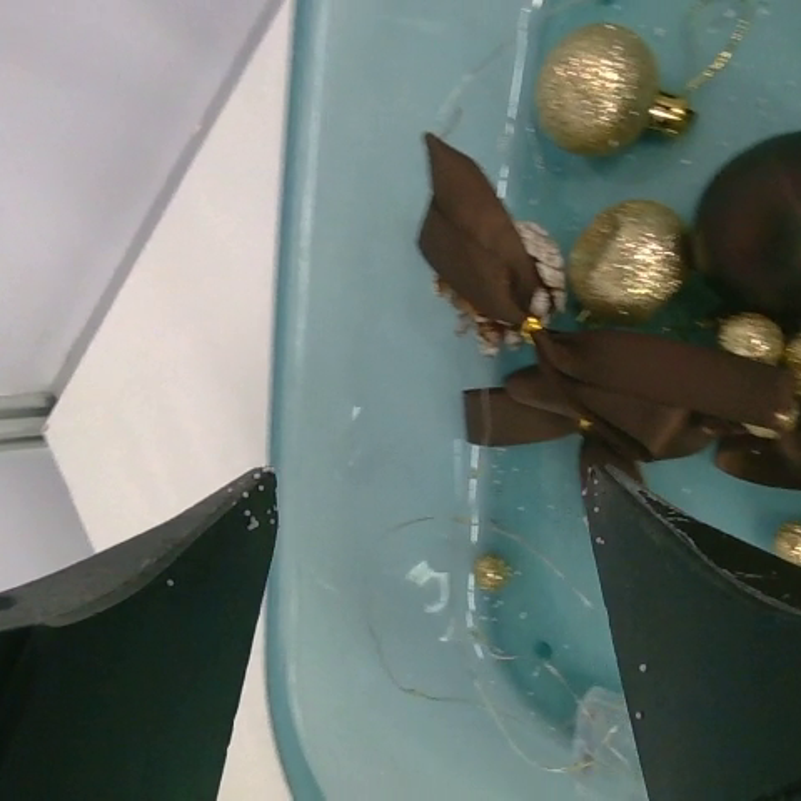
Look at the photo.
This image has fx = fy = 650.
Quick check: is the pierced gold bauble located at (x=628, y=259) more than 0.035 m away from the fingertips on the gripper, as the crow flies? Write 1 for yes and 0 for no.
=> 1
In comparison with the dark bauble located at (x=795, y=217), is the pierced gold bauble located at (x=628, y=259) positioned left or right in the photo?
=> left
